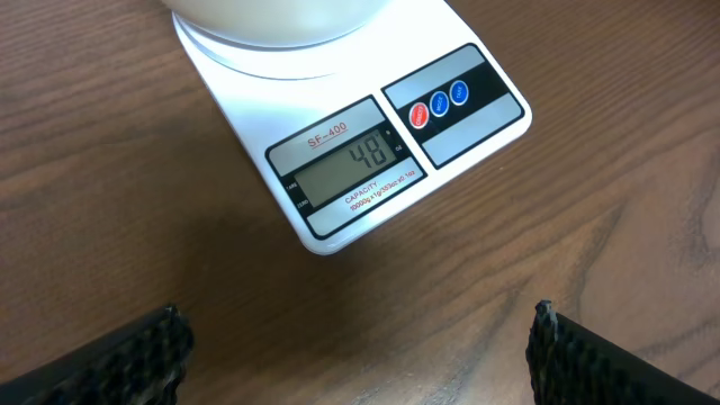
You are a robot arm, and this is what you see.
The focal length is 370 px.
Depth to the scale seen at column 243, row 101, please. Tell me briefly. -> Roughly 192 mm from the viewpoint.
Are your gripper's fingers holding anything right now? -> No, they're empty.
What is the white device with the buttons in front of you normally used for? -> Weighing things
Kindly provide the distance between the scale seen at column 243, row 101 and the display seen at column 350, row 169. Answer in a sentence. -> My estimate is 67 mm.
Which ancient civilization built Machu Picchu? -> Machu Picchu was built by the Inca civilization.
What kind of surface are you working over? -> I'm working over a brown surface with a wood grain.
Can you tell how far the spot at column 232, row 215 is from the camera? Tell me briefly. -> About 195 mm.
